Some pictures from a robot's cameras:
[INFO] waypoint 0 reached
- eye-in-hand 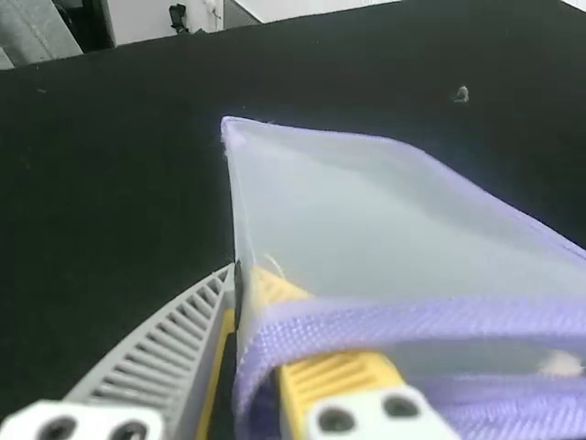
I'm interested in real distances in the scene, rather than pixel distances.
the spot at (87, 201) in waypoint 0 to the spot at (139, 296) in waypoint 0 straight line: 0.08 m
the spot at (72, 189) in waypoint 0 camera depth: 0.27 m
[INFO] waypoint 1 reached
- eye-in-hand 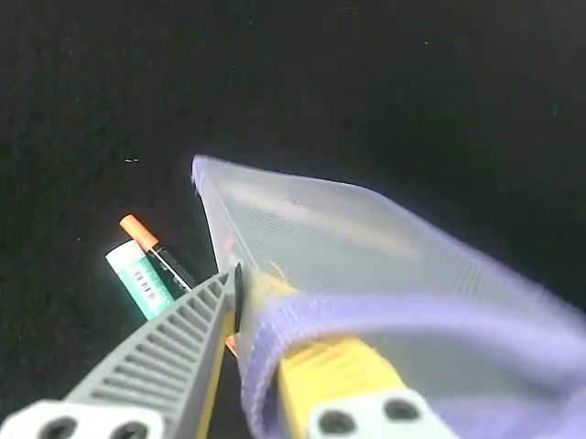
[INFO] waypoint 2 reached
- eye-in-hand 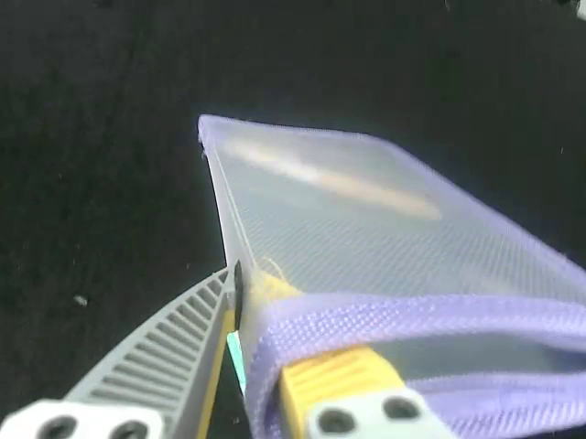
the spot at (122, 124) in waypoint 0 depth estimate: 0.32 m
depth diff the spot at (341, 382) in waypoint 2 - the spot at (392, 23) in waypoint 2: -0.21 m
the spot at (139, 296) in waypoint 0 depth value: 0.22 m
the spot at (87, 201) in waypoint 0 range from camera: 0.26 m
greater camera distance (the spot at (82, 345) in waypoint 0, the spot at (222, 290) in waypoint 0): the spot at (82, 345) in waypoint 0
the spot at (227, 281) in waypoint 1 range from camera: 0.13 m
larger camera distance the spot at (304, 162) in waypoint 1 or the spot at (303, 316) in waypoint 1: the spot at (304, 162) in waypoint 1
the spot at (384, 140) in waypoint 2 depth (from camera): 0.29 m
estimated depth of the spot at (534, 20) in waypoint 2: 0.32 m
